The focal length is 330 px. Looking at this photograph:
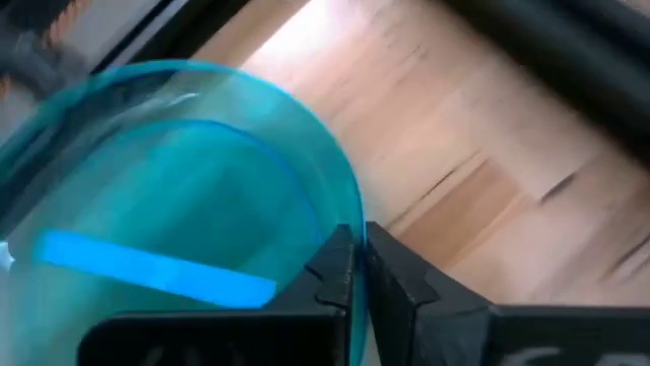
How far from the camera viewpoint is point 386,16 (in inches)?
4.55

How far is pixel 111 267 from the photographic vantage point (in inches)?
4.82

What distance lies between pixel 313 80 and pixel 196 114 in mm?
48

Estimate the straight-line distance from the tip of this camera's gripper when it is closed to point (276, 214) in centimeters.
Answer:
3.0

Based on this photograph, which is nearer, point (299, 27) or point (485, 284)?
point (485, 284)

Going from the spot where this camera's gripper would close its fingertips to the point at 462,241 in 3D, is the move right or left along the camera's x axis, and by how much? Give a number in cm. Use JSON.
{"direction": "right", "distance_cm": 2.8}

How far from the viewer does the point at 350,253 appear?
0.269 feet

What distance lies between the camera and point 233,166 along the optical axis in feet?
0.397

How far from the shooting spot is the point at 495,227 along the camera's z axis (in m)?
0.094

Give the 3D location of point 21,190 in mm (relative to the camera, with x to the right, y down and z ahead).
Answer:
(-130, 3, 138)

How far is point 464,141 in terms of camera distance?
0.101m

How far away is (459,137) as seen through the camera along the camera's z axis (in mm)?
101

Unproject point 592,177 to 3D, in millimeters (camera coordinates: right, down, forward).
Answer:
(72, -2, 89)

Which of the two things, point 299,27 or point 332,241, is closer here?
point 332,241

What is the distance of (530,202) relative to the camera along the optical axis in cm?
9.2

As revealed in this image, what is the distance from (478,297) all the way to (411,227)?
3.9 centimetres

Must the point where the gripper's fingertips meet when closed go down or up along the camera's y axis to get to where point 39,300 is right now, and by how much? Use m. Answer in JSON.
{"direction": "down", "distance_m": 0.026}

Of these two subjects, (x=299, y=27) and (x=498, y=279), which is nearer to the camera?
(x=498, y=279)

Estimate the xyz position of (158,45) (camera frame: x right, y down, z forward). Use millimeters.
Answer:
(-72, -59, 138)

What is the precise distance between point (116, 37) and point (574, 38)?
0.168m

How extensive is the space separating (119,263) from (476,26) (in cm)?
15.1

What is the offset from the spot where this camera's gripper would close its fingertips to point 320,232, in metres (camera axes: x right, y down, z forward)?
(-0.013, -0.002, 0.000)

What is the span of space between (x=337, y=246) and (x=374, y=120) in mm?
46

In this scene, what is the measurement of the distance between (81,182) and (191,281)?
6.7 centimetres

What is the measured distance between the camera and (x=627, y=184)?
86 millimetres
